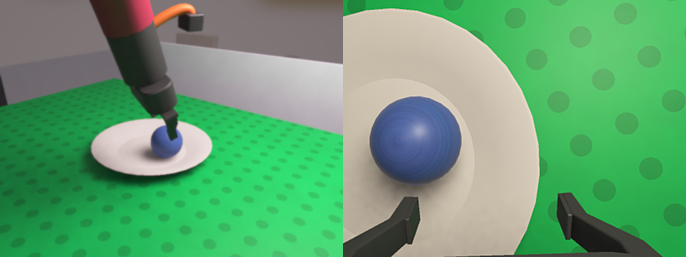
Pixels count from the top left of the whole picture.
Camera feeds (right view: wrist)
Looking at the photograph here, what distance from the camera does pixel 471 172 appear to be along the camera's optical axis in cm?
25.6

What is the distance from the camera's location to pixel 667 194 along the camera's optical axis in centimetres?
25.2

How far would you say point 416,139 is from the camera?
0.634ft

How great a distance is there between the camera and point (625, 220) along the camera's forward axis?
253mm

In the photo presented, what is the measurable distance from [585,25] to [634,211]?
0.158 m

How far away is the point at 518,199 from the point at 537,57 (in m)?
0.118

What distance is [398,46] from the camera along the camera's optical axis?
9.98 inches

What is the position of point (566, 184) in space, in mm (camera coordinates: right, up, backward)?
(43, -46, -256)

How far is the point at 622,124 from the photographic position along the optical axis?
0.839 feet

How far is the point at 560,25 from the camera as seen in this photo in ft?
0.857

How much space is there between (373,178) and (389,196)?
2.1 cm

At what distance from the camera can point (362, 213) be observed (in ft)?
0.849

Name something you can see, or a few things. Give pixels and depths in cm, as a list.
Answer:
- ball (415, 140): 19.3 cm

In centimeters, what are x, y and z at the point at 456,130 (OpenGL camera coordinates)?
(-4.2, -0.2, -21.7)

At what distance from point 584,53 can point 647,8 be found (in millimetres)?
62
